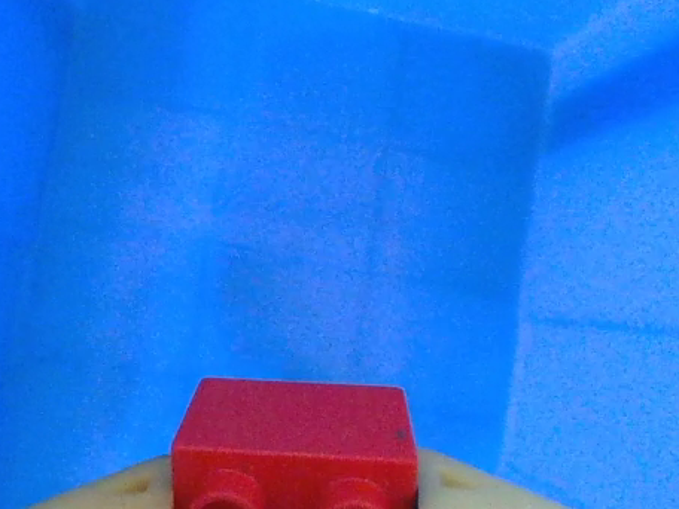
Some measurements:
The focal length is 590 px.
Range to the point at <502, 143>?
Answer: 6.4 in
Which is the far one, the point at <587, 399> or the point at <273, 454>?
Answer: The point at <587, 399>
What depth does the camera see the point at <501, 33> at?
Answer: 6.0 in
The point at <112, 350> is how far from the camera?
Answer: 5.4 in
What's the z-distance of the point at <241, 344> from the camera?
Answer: 5.7 in
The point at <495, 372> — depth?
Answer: 6.3 in
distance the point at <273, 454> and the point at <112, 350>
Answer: 3.3 in
